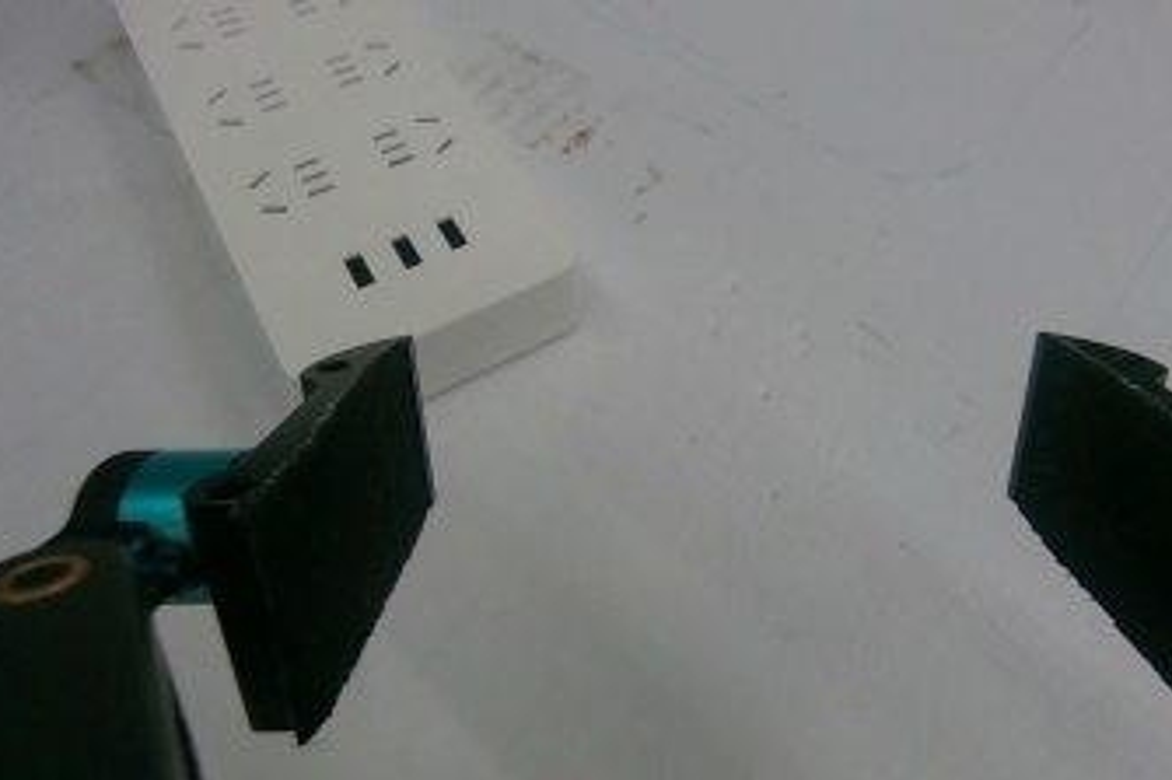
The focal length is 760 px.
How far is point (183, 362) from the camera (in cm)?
22.8
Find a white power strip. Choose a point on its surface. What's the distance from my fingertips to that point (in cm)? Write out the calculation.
Where the fingertips would meet: pixel (720, 463), depth ≈ 11.2 cm
White power strip: pixel (390, 232), depth ≈ 21.8 cm
Ahead = object depth − fingertip depth = 21.8 − 11.2 = 10.6 cm
Right of the fingertips ≈ -8.7 cm
Down from the fingertips ≈ -6.0 cm
Distance = √(ahead² + right² + down²) = √(10.6² + (-8.7)² + (-6.0)²) = 15.0 cm
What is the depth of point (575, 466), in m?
0.218
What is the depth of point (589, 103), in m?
0.292
